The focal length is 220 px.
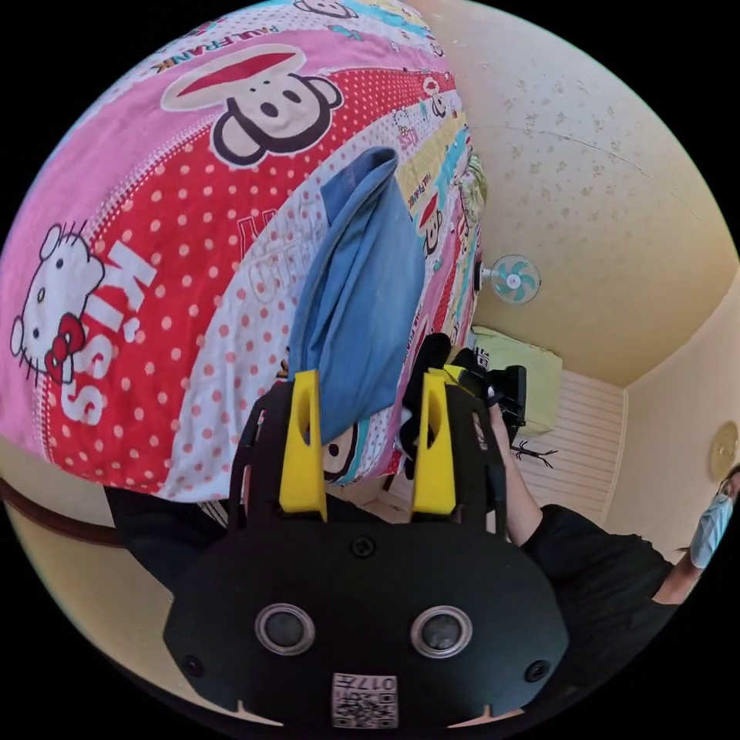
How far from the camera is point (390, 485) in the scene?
2.77 meters

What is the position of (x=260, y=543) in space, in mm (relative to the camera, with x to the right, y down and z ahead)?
(-30, 45, 44)

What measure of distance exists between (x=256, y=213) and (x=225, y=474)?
21.1 cm

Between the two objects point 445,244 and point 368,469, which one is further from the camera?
point 445,244

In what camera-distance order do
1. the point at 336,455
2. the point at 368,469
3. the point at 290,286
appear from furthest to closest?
the point at 368,469 > the point at 336,455 > the point at 290,286

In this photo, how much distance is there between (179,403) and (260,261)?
12.0 cm

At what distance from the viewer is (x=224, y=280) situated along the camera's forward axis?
12.2cm

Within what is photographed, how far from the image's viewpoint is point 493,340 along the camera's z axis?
7.142 feet

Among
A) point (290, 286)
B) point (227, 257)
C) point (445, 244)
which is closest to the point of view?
point (227, 257)

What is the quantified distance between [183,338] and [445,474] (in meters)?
0.16

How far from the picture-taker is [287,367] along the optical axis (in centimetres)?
19.3

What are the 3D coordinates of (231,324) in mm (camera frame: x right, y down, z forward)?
(-102, -38, 135)

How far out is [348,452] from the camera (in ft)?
1.07

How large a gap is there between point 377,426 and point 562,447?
274.3cm

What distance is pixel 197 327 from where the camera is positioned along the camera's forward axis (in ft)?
0.37

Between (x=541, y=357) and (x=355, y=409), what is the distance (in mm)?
2567

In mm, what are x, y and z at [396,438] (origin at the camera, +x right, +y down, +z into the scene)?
(62, 159, 546)

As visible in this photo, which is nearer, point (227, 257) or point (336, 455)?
point (227, 257)

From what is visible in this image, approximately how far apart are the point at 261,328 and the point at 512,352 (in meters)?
2.53

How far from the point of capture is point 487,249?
1.34 meters

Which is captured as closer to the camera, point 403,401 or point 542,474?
point 403,401

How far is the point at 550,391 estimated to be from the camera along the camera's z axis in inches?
74.62

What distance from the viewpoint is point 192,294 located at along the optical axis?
103 millimetres
